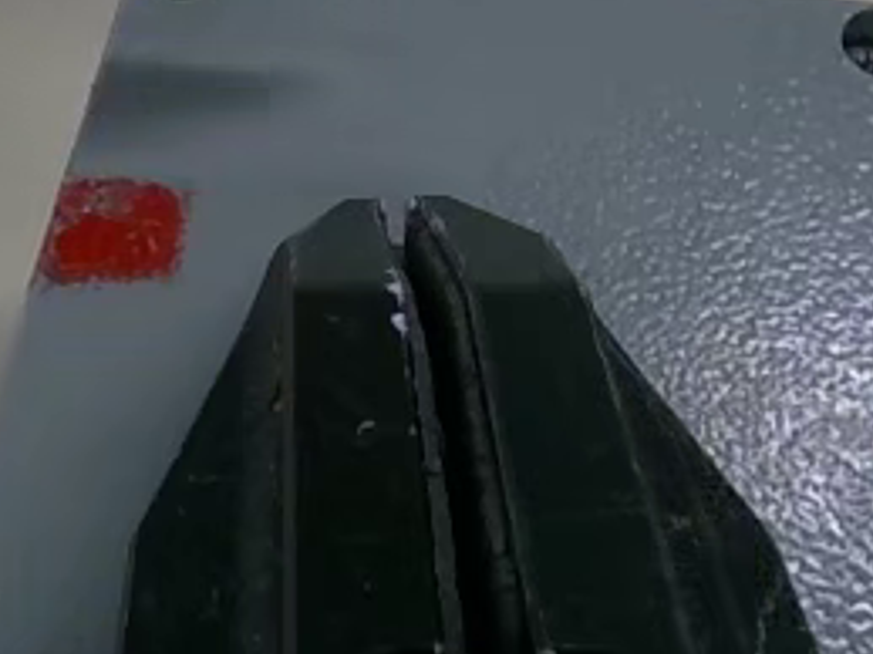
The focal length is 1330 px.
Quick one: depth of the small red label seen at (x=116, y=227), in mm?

About 105mm

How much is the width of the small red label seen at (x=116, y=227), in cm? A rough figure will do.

About 1cm

